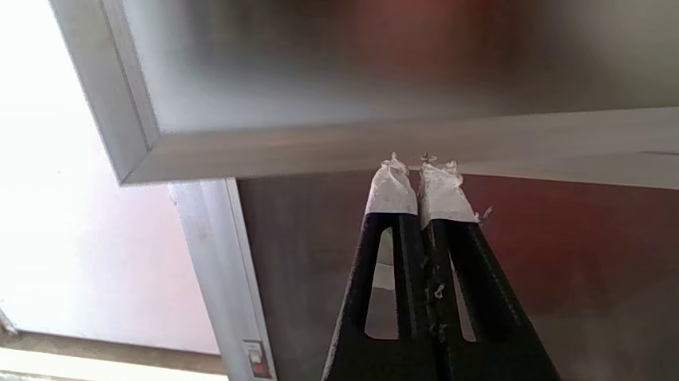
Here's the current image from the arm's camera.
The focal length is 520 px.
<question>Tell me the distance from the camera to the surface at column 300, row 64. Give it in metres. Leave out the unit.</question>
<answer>0.412</answer>
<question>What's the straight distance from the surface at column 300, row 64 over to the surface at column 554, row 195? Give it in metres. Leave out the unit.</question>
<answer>0.242</answer>
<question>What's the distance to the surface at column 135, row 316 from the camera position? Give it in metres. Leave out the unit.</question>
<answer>1.074</answer>
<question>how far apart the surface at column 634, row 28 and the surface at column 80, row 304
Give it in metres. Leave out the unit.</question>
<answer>1.090</answer>
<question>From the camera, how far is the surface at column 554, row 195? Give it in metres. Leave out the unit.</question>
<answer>0.438</answer>
